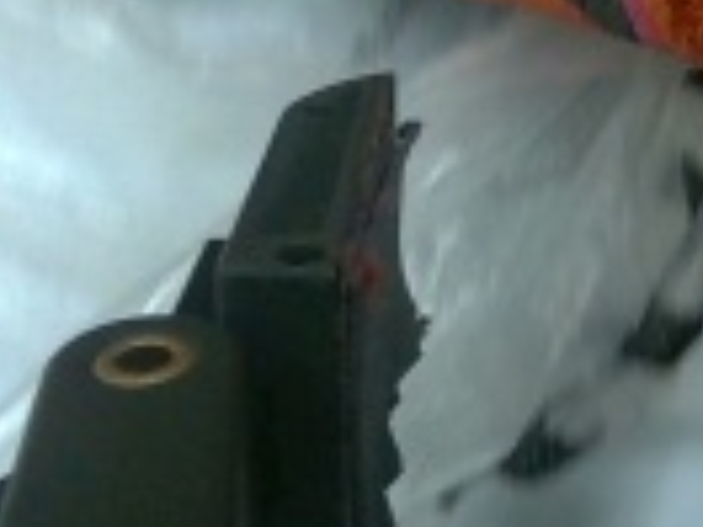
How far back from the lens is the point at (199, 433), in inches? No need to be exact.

3 in

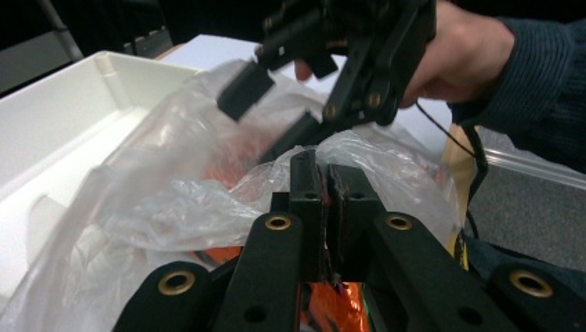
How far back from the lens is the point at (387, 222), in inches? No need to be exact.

3 in

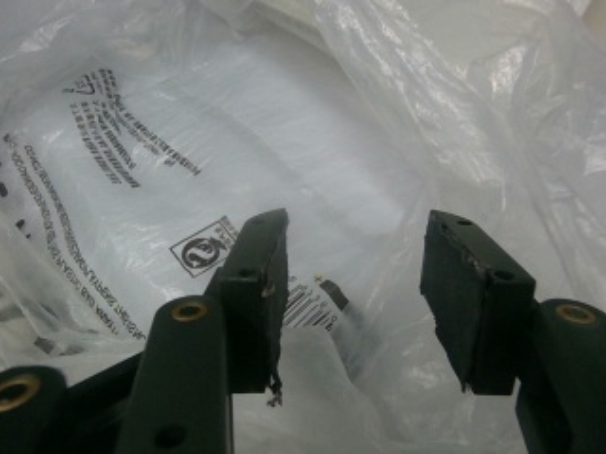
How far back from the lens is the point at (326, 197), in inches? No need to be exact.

7 in

